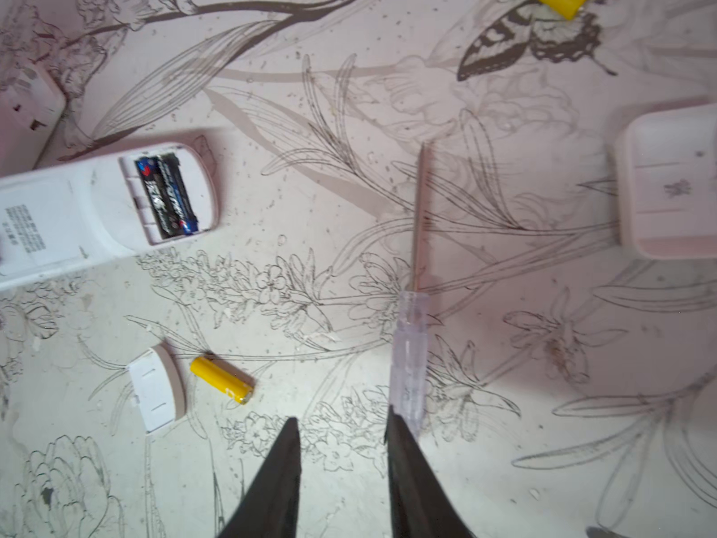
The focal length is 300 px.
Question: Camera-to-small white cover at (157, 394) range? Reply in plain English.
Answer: I'd say 20.4 cm.

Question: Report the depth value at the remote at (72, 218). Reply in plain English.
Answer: Roughly 16.0 cm.

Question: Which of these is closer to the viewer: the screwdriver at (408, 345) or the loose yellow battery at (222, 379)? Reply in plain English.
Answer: Should be the screwdriver.

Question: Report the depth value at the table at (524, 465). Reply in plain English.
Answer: Depth: 14.6 cm.

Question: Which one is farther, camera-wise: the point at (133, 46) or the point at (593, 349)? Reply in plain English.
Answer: I'd go with the point at (133, 46).

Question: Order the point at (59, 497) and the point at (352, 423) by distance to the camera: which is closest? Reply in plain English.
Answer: The point at (352, 423) is the nearer one.

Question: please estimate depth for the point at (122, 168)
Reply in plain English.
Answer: Roughly 16.1 cm from the viewpoint.

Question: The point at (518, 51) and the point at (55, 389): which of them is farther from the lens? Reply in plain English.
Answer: The point at (55, 389) is deeper.

